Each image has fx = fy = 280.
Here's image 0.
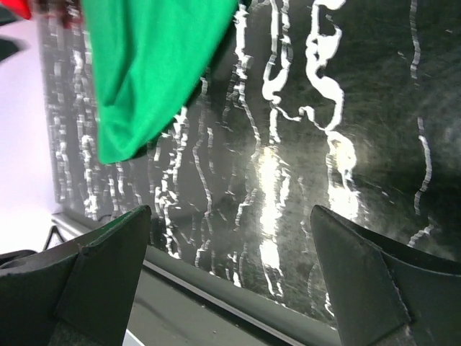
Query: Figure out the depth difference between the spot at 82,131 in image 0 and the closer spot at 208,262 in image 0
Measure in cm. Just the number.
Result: 21.9
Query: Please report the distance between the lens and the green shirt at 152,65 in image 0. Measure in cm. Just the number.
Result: 30.7
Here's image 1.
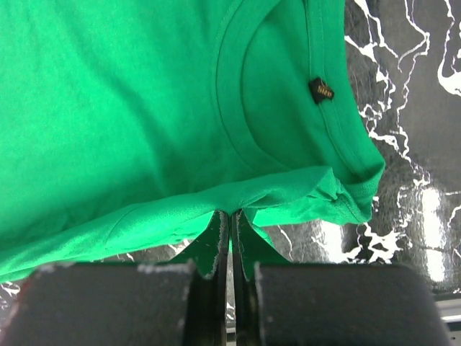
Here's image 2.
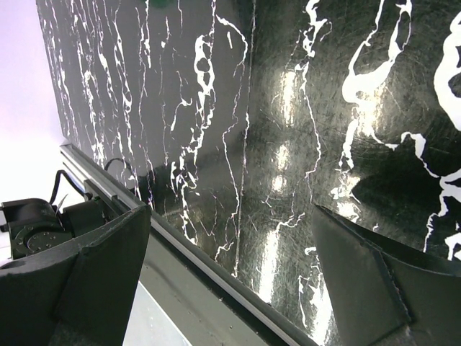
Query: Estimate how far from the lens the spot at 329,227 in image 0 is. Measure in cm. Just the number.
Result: 12.3
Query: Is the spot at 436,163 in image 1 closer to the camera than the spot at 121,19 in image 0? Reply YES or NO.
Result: YES.
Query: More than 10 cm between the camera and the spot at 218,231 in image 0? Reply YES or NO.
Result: YES.
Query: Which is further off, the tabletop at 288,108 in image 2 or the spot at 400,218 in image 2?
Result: tabletop at 288,108 in image 2
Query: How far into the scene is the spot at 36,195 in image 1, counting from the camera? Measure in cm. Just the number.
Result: 28.4
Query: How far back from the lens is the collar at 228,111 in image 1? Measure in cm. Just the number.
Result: 21.9
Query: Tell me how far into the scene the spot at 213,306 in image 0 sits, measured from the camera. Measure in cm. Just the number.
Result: 30.5
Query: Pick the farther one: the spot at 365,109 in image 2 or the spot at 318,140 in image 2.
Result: spot at 318,140 in image 2
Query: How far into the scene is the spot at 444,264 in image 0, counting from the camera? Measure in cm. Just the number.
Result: 7.4
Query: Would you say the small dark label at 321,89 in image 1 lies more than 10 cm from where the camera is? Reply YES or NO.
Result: YES.
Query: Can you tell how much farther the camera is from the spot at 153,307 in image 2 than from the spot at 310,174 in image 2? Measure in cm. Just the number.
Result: 28.0
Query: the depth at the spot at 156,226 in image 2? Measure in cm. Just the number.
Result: 37.2
